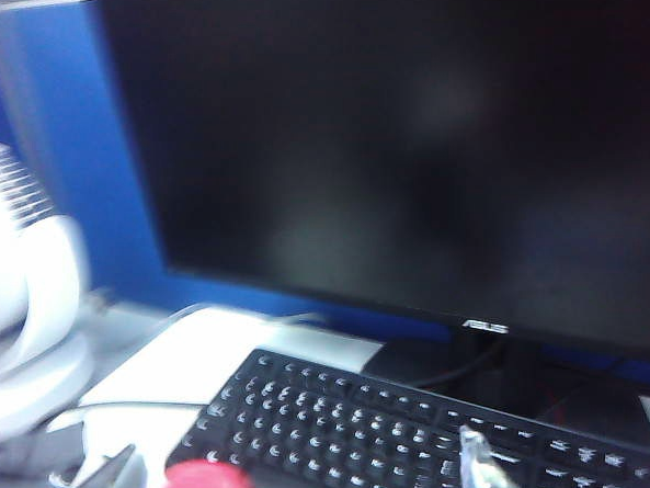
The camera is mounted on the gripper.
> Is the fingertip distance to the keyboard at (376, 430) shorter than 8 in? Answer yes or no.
No.
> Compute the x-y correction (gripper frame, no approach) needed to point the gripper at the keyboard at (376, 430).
1.0 in right / 10.0 in down.
